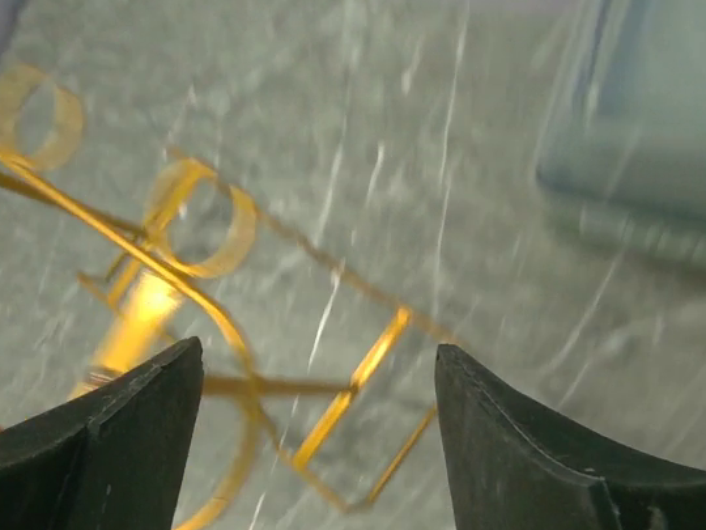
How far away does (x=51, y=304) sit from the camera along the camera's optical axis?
1.914 ft

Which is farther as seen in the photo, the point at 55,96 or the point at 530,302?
the point at 55,96

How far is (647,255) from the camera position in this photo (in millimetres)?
455

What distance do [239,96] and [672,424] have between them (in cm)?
48.7

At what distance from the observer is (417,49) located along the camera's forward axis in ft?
1.794

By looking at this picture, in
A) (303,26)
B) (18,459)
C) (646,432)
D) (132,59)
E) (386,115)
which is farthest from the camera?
(132,59)

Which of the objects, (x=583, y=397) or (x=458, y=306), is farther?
(x=458, y=306)

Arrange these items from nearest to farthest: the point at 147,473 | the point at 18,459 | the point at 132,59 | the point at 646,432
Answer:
the point at 18,459
the point at 147,473
the point at 646,432
the point at 132,59

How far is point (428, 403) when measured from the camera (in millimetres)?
469

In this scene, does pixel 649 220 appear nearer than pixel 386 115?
Yes

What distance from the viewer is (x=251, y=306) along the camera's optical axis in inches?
20.77

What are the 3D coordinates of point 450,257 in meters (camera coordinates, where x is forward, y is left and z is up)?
(0.494, -0.084, 0.007)

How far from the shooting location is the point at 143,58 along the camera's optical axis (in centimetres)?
62.7

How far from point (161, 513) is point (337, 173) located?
447mm

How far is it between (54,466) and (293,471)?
0.439m

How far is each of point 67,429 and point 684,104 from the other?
11.73 inches

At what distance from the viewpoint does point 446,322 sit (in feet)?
1.580

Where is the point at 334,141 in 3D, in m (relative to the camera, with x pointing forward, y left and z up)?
(0.546, 0.019, 0.117)

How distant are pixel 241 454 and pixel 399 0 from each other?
0.457m

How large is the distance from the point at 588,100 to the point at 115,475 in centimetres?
28.1

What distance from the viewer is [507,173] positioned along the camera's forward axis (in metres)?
0.498

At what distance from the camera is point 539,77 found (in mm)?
511

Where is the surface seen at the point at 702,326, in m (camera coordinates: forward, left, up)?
(0.435, -0.266, -0.047)
